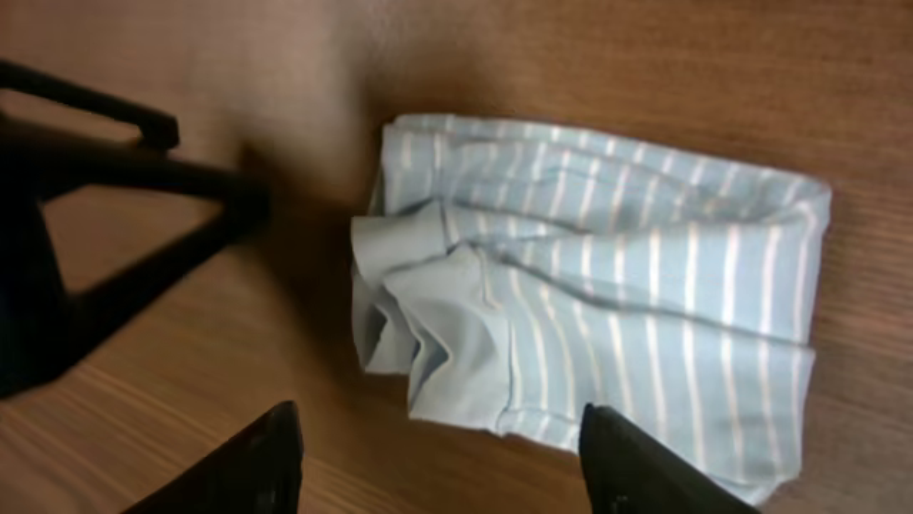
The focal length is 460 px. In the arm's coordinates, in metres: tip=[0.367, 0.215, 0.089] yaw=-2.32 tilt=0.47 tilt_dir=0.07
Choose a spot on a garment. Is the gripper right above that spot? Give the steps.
Garment: at (588, 261)
Going straight down, the gripper lands at: (518, 340)
Gap right in the picture ≈ 0.021 m
Gap up in the picture ≈ 0.027 m
Picture right, in the arm's axes = (cos(yaw), sin(yaw)) = (cos(-2.32), sin(-2.32)) = (-0.681, -0.732)
Picture up, in the arm's axes = (-sin(yaw), cos(yaw)) = (0.732, -0.681)
Move = gap right * picture right + gap up * picture up = 0.021 * (-0.681, -0.732) + 0.027 * (0.732, -0.681) = (0.005, -0.034) m
Target = tip + move = (0.367, 0.215) + (0.005, -0.034) = (0.372, 0.181) m
Distance to move = sqrt(0.005^2 + (-0.034)^2) = 0.034 m
Lined up (within 0.02 m)? 0.034 >= 0.02, so no
